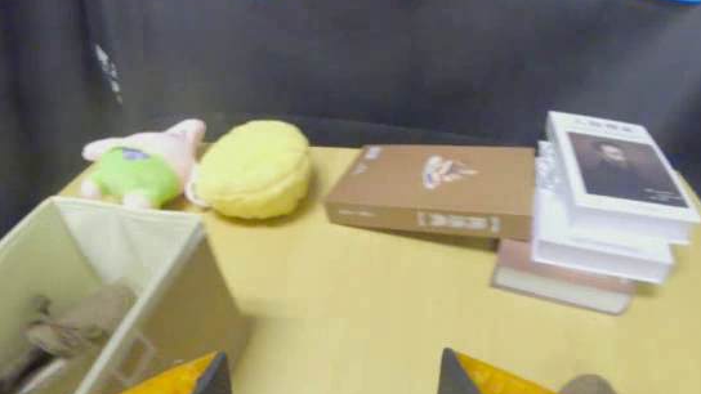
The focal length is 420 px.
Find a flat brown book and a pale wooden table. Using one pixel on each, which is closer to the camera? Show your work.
Flat brown book: at (437, 189), depth ≈ 50.4 cm
Pale wooden table: at (379, 326), depth ≈ 40.3 cm
Comparison: 40.3 < 50.4
Closer: pale wooden table
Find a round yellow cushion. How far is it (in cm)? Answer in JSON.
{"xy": [254, 166], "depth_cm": 52.3}
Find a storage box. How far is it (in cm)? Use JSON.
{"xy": [148, 236], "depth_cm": 34.5}
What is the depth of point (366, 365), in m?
0.363
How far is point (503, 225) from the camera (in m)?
0.445
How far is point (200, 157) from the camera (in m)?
0.736
